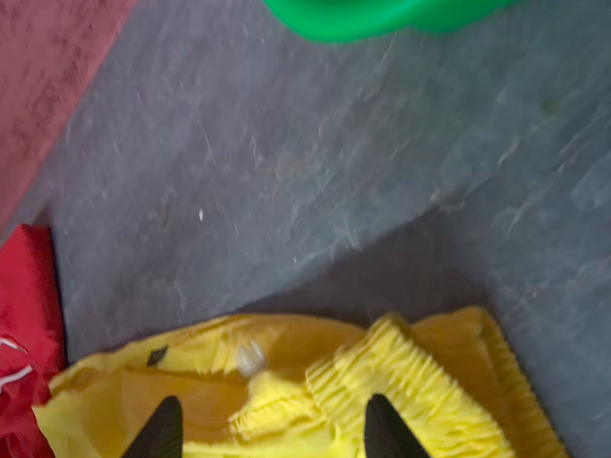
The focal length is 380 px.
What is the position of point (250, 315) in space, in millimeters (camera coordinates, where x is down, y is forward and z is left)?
(61, 286, 43)

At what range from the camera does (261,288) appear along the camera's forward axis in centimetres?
28.6

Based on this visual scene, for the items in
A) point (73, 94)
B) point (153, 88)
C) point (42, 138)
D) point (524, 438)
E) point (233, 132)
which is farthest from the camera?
point (42, 138)

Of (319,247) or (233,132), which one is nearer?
(319,247)

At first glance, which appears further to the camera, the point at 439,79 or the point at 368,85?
the point at 368,85

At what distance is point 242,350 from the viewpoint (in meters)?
0.246

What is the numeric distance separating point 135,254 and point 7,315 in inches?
12.41

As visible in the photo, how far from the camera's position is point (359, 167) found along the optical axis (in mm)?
241

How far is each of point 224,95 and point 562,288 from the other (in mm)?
267

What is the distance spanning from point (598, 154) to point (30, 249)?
611 millimetres

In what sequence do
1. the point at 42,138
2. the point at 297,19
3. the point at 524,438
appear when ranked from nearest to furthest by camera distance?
the point at 297,19, the point at 524,438, the point at 42,138

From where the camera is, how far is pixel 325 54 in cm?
25.8

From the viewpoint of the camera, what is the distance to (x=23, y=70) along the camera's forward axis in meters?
0.462

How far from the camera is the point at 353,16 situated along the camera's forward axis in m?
0.135

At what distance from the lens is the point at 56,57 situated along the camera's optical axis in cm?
46.6

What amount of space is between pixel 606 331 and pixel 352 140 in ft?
0.495

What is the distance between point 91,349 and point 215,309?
241 millimetres

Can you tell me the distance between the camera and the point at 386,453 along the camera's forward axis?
81 millimetres

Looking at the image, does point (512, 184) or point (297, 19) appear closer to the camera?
point (297, 19)

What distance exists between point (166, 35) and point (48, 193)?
0.349 metres

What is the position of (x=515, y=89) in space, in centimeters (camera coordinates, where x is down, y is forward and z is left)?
(-6.5, 19.2, -10.2)

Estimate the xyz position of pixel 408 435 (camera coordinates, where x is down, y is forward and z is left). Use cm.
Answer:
(3.9, 8.2, -2.0)

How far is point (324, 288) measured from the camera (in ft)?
0.831
